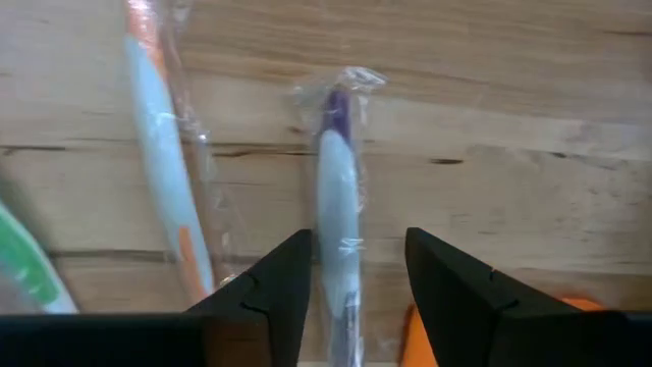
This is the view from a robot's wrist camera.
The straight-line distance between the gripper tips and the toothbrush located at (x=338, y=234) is 1.1 centimeters.
